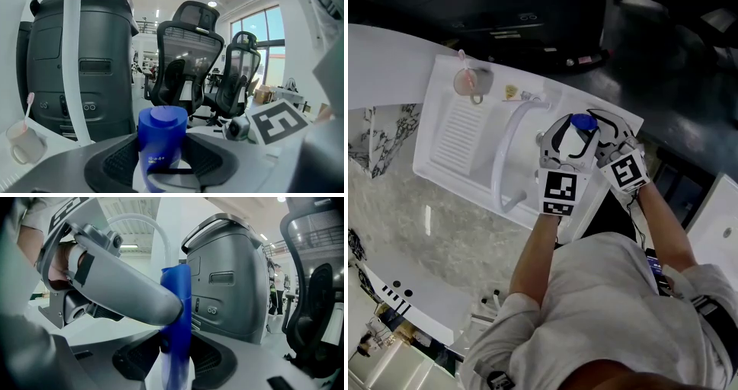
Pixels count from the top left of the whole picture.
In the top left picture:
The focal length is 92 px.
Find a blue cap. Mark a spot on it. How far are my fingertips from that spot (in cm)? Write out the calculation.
Where the fingertips would meet: at (165, 130), depth ~ 11.0 cm
Blue cap: at (164, 114), depth ~ 7.8 cm
Ahead = object depth - fingertip depth = 7.8 - 11.0 = -3.2 cm
Right of the fingertips ~ -0.3 cm
Down from the fingertips ~ -3.1 cm
Distance = sqrt(ahead**2 + right**2 + down**2) = sqrt((-3.2)**2 + (-0.3)**2 + (-3.1)**2) = 4.5 cm
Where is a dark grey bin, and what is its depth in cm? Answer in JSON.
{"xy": [106, 33], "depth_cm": 29.0}
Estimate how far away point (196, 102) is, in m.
0.781
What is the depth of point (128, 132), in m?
0.448
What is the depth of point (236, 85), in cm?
72.4
